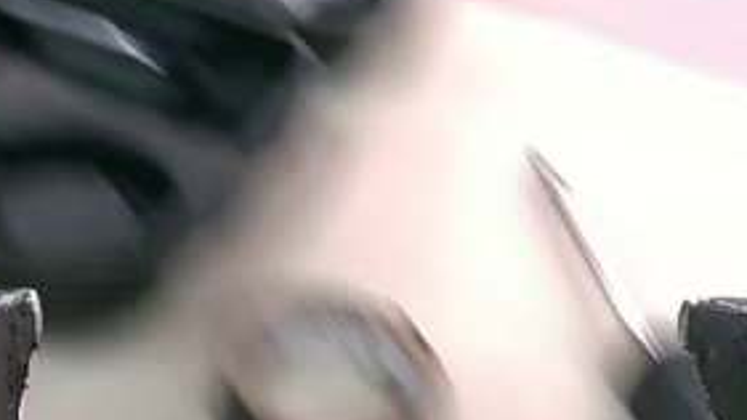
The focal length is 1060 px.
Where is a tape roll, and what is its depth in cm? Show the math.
Pixel: (328, 381)
Edges: (218, 371), (444, 405)
Size in the image = √((444 − 218)² + (405 − 371)²) = 229 px
Real size ≈ 4.9 cm
Distance = focal length × real size / size in the image = 1060 × 4.9 / 229 = 22.7 cm
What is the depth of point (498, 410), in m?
0.244
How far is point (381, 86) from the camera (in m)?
0.349
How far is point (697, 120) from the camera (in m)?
0.373
